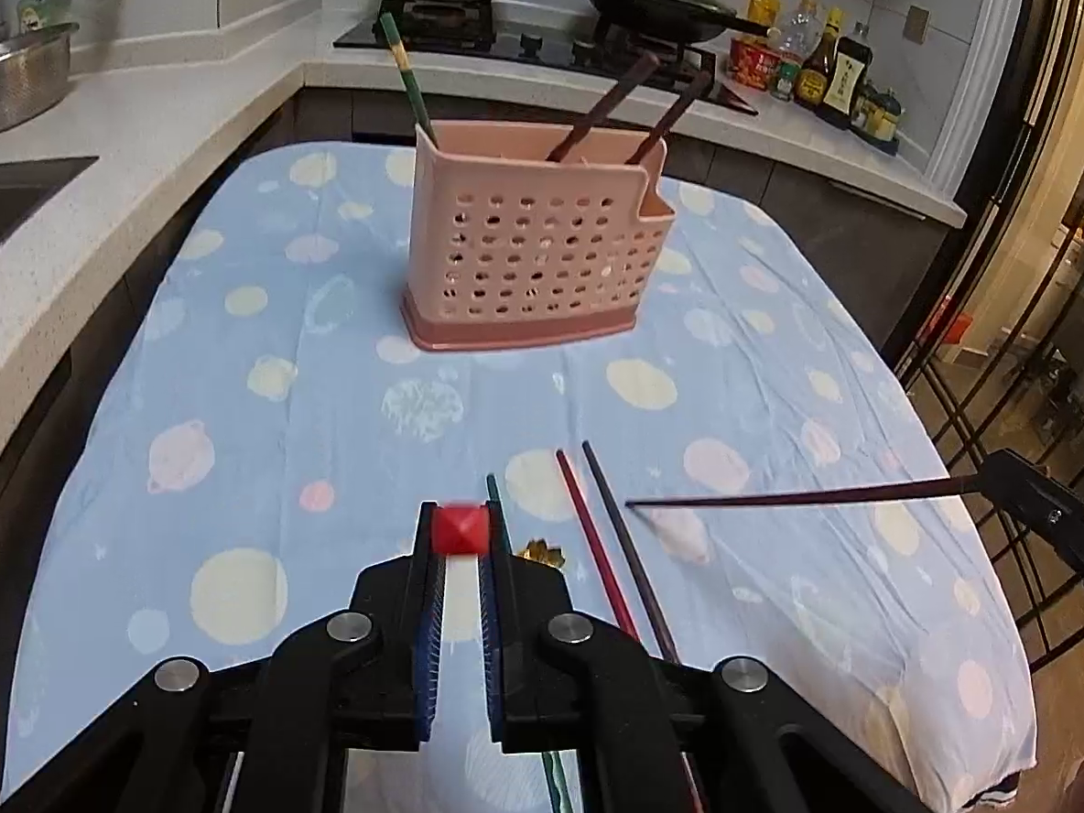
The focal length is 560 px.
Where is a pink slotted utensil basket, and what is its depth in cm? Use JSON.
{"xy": [527, 249], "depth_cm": 35.0}
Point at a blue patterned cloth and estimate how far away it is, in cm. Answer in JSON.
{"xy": [273, 431], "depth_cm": 32.4}
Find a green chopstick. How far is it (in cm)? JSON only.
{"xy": [558, 799], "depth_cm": 19.4}
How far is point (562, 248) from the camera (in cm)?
35.5
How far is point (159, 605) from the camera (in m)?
0.24
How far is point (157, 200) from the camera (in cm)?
42.0
